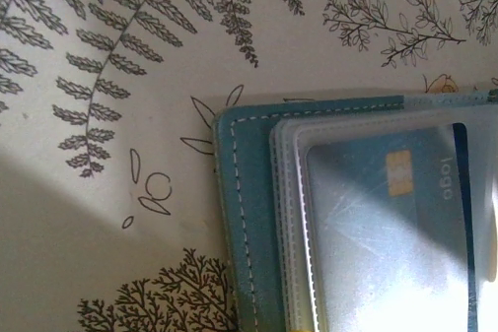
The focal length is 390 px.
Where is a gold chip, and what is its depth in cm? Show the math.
Pixel: (397, 161)
Edges: (397, 150), (401, 194)
Apparent size = √((401 - 397)² + (194 - 150)²) = 44 px
Physical size ≈ 1.2 cm
Depth = focal length × physical size / apparent size = 390 × 1.2 / 44 = 10.6 cm
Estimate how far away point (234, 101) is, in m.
0.089
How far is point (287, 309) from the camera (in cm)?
9.3
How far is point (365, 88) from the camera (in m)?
0.108
